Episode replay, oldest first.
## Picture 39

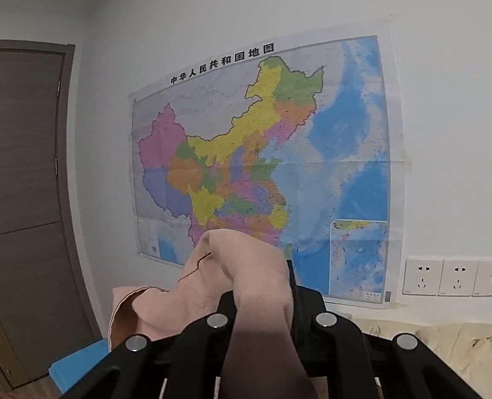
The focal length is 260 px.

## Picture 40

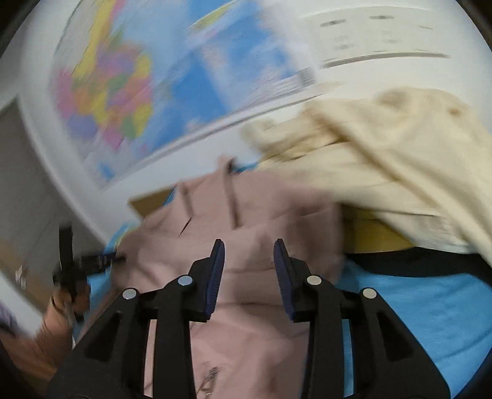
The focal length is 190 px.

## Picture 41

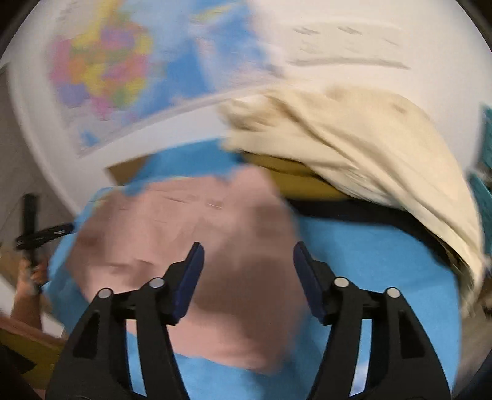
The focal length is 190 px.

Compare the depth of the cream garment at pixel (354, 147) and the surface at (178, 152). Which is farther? The surface at (178, 152).
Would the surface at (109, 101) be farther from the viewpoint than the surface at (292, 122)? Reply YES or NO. YES.
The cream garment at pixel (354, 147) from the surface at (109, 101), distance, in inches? 23.7 inches.
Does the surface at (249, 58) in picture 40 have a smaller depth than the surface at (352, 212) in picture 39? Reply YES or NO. YES.
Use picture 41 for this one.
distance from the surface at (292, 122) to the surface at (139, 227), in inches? 10.5 inches.
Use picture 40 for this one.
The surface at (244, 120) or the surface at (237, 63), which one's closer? The surface at (237, 63).
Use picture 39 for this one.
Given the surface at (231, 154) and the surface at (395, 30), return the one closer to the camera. The surface at (395, 30).
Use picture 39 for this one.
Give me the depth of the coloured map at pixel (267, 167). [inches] 23.4 inches.
